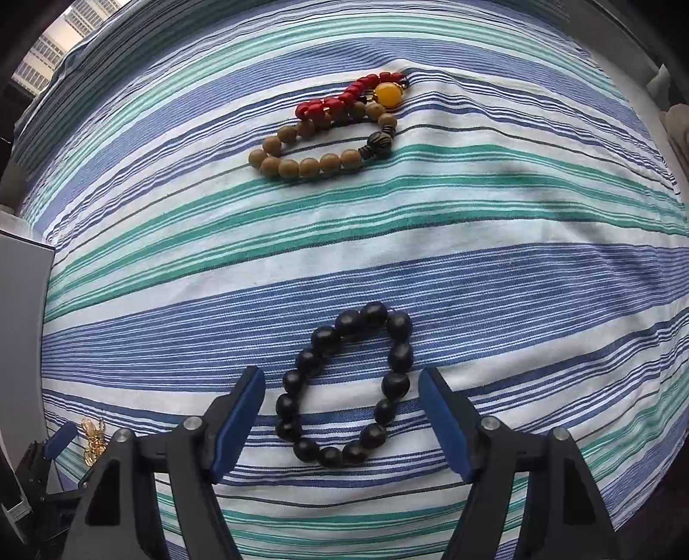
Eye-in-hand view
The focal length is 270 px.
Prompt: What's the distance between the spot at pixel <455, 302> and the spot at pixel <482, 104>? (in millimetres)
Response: 137

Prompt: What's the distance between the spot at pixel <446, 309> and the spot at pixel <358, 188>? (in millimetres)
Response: 73

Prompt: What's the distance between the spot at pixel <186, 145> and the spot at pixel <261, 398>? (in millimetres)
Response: 177

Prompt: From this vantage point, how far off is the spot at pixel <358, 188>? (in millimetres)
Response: 126

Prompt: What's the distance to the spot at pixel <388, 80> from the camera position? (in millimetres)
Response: 125

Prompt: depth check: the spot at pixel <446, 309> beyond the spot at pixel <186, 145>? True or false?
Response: false

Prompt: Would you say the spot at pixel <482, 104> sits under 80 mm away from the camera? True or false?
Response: false

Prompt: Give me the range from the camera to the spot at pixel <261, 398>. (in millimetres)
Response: 103

